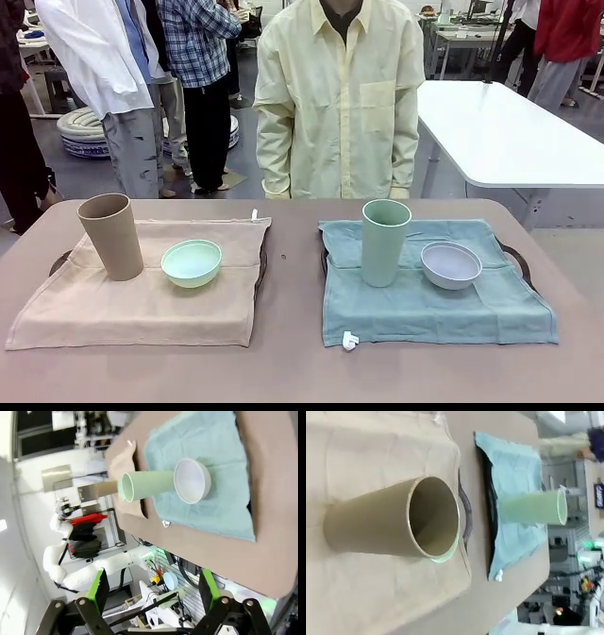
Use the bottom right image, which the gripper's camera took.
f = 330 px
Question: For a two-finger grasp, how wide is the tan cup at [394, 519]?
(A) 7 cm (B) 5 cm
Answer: A

